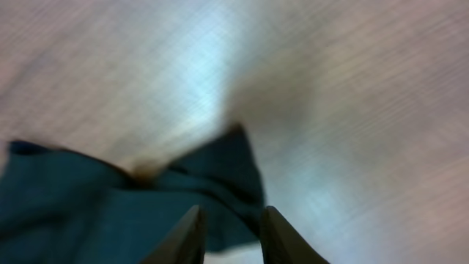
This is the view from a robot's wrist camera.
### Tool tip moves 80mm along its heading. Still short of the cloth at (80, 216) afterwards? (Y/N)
Y.

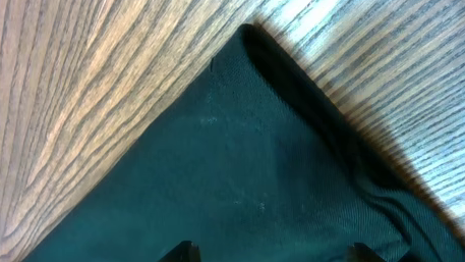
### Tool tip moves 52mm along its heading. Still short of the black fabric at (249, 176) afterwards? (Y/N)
Y.

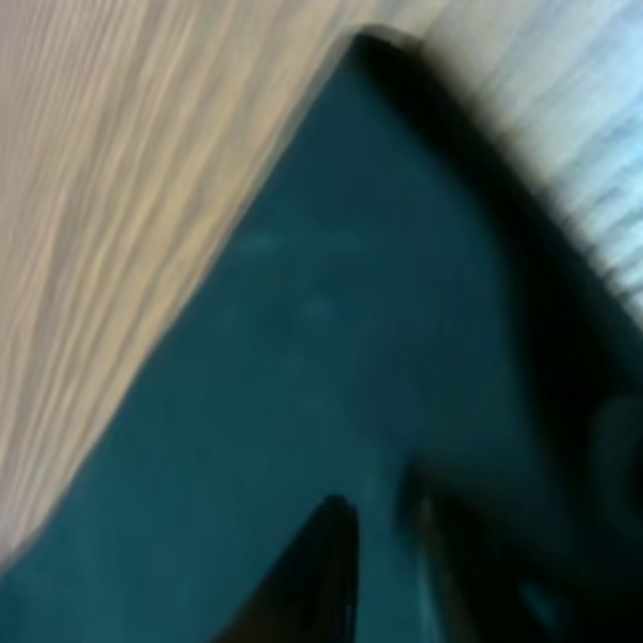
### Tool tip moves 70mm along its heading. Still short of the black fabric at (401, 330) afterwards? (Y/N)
N.

